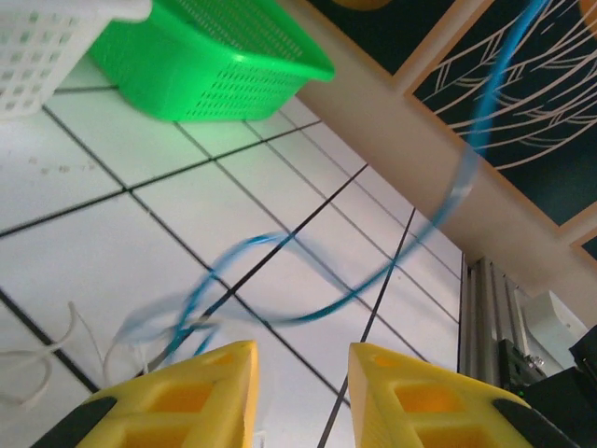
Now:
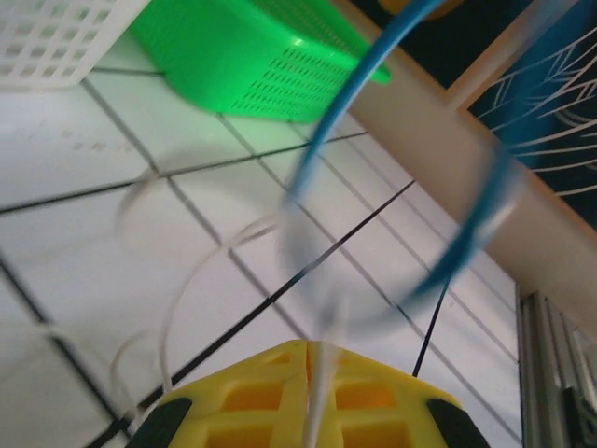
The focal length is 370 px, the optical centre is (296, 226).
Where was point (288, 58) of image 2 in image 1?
[233, 70]
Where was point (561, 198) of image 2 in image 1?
[499, 171]
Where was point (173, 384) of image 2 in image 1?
[151, 369]
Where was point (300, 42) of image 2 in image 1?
[241, 58]
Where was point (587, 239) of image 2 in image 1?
[523, 207]
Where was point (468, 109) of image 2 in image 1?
[413, 94]
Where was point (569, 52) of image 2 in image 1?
[499, 37]
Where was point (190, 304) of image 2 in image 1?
[160, 302]
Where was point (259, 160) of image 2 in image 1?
[216, 162]
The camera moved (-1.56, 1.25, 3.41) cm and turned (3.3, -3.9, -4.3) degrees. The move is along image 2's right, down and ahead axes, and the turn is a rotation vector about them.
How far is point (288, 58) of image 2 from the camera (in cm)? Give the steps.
Same point in image 1: (233, 70)
Lens distortion: small
Corrected for the turn = (233, 70) rotated by (-3.3, 3.9, 4.3) degrees = (270, 92)
Parallax in y = 92 − 58 = 34 px
Pixels from centre = 92 − 226 = -134 px
Depth = (focal length × move down − pixels from centre × move ahead) / parallax = (370 × 1.25 − (-134) × 3.41) / 34 = (462.5 − (-456.94)) / 34 = 919.44 / 34 = 27.0 cm
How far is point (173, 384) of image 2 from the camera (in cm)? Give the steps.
Same point in image 1: (151, 369)
Lens distortion: small
Corrected for the turn = (151, 369) rotated by (-3.3, 3.9, 4.3) degrees = (165, 380)
Parallax in x = 165 − 173 = -8 px, too small to triangulate
Depth ≈ 15.0 cm
